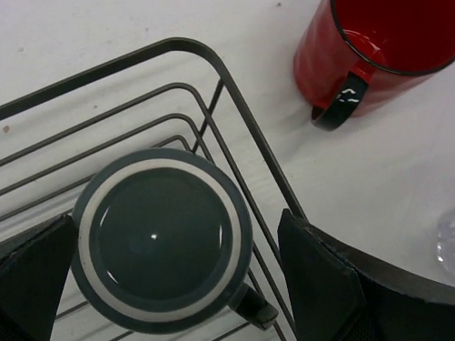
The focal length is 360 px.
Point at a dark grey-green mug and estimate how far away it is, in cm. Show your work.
Location: (160, 241)
Endpoints: (158, 333), (167, 148)
Size in pixels = √((167 - 158)² + (333 - 148)²) = 185 px
Physical size ≈ 8.0 cm
Depth = focal length · physical size / size in pixels = 360 · 8.0 / 185 = 15.6 cm
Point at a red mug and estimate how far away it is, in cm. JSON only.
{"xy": [391, 32], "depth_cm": 25.5}
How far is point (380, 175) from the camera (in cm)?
27.7
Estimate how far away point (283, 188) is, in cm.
16.2
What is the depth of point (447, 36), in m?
0.220
